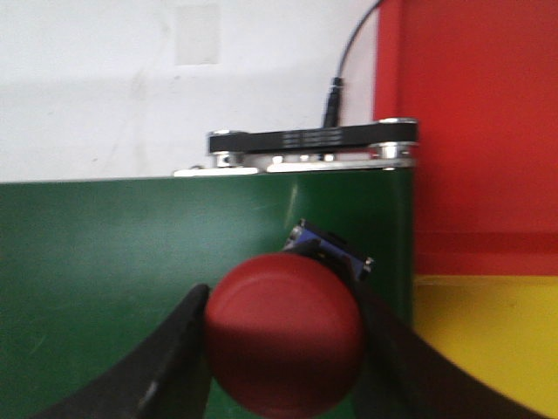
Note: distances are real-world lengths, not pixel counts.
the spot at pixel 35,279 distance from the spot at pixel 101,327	4.3cm
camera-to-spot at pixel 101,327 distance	22.7cm
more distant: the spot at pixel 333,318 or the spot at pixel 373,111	The spot at pixel 373,111
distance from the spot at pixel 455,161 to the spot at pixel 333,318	23.4cm
